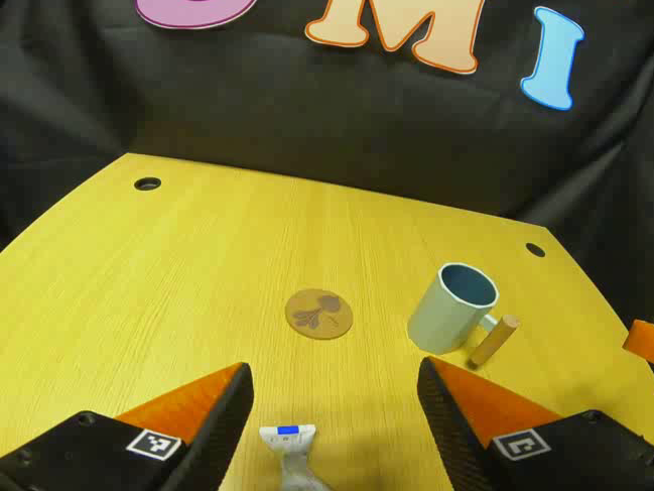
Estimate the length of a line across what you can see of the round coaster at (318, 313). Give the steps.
True span ≈ 8.0 cm
Opposite edges: (286, 303), (351, 325)
Span in the image = √((351 - 286)² + (325 - 303)²) = 69 px
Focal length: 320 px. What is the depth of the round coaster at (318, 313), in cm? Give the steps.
Distance from the camera = focal length × true span / span in the image = 320 × 8.0 / 69 = 37.1 cm
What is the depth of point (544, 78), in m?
0.534
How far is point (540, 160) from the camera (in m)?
0.669
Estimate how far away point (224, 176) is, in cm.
61.1
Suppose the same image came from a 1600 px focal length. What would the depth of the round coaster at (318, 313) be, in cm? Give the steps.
Distance from the camera = focal length × true span / span in the image = 1600 × 8.0 / 69 = 185.5 cm
